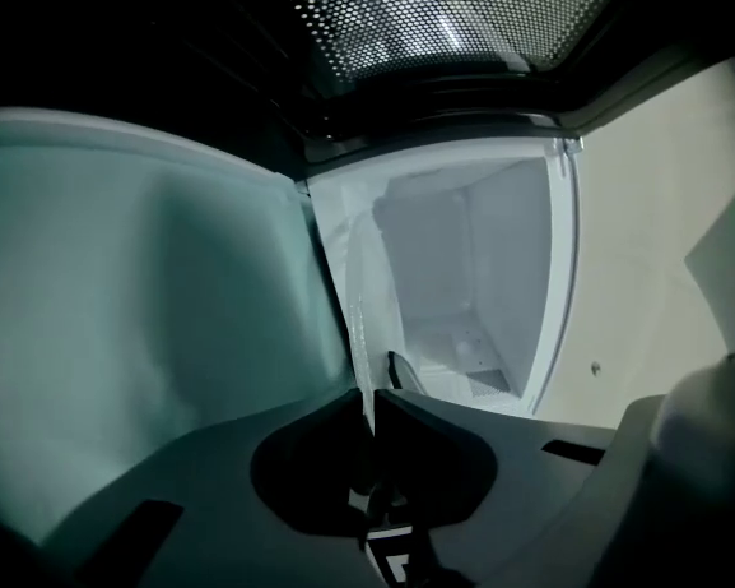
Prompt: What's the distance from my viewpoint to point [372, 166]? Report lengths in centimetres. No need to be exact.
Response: I'd estimate 14 centimetres.

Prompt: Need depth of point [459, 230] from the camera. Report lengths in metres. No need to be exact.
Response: 0.37 metres, roughly.

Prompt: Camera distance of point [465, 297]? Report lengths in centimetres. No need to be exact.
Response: Roughly 41 centimetres from the viewpoint.

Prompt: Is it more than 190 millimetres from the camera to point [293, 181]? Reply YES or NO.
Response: NO

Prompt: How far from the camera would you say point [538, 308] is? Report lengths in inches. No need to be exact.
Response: Looks like 7 inches.

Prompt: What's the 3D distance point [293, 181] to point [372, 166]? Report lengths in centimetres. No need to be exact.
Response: I get 6 centimetres.

